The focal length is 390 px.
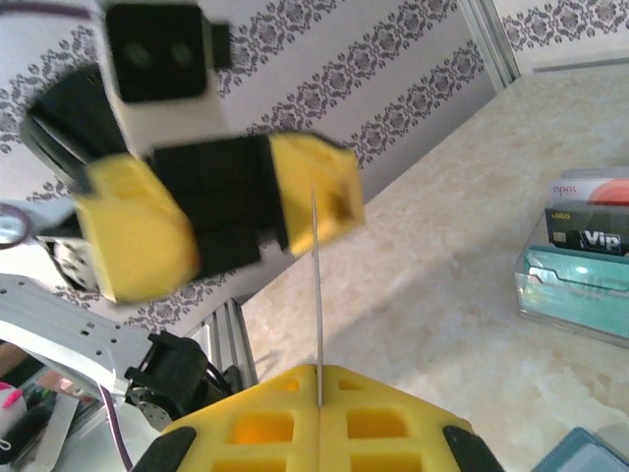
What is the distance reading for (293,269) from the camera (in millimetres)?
712

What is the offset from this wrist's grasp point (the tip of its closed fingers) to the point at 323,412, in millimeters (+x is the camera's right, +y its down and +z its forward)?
(1, -5, -25)

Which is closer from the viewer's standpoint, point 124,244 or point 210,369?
point 124,244

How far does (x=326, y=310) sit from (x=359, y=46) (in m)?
0.488

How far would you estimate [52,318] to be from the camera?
38.6cm

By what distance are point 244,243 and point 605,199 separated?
0.305m

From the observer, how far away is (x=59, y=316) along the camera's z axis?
0.392 metres

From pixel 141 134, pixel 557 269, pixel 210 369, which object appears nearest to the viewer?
pixel 141 134

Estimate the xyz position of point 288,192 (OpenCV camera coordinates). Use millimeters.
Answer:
(-12, -22, 175)

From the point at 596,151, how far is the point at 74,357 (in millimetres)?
631

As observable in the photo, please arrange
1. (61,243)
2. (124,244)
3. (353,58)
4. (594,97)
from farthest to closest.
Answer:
(353,58), (594,97), (61,243), (124,244)

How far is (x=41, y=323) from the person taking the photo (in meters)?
0.378

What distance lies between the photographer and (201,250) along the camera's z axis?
0.185 meters

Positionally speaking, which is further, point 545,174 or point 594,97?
point 594,97

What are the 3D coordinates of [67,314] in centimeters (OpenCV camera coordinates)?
(-25.7, 7.7, 39.8)

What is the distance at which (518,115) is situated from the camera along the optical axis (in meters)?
0.638

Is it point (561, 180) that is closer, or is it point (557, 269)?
point (557, 269)

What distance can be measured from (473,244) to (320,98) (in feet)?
1.335

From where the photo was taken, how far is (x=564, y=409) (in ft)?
0.934

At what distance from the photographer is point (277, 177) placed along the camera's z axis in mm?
180

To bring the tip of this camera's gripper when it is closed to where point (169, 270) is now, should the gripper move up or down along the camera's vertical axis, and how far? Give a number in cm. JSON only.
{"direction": "up", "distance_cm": 2.6}

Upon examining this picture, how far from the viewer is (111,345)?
40.5 cm

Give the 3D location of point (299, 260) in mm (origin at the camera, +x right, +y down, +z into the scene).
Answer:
(-29, 38, 737)

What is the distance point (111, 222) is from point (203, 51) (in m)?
0.099

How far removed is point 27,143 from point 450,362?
38.6cm

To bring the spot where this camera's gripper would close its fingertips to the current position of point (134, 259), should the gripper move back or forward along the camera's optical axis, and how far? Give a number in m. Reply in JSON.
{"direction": "forward", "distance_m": 0.023}

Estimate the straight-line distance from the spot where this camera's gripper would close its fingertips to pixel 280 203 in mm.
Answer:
105
